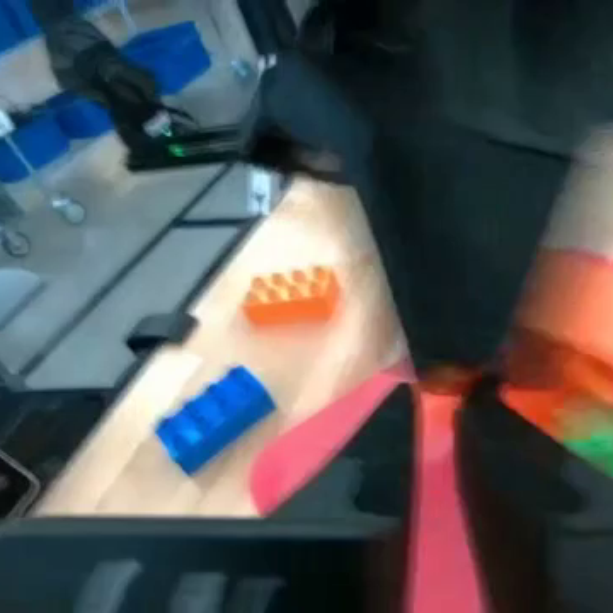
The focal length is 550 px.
**How far forward, along the gripper's axis, is the blue block at pixel [223, 411] from the tips of the jaws?**
180 millimetres.

**Estimate how far from the lens the orange block at pixel [292, 297] is.**
387 millimetres.

**Do you need to move left to be aligned with the blue block at pixel [223, 411]?**
Yes.

